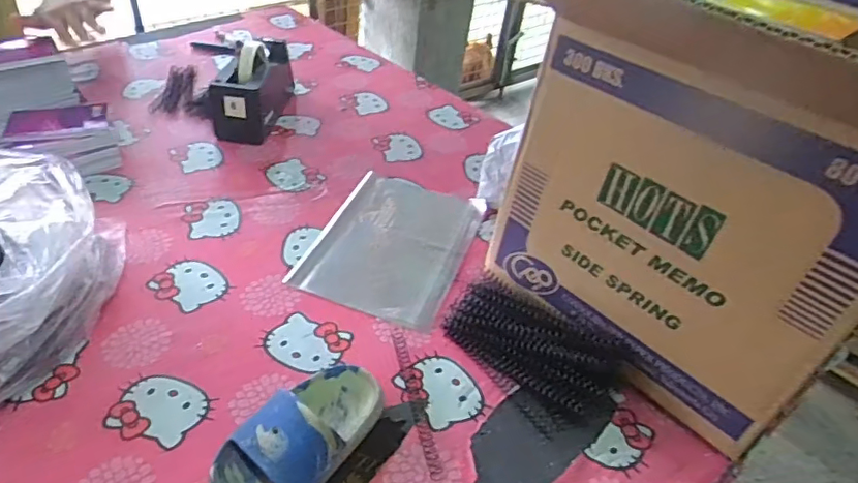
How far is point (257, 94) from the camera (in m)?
0.885
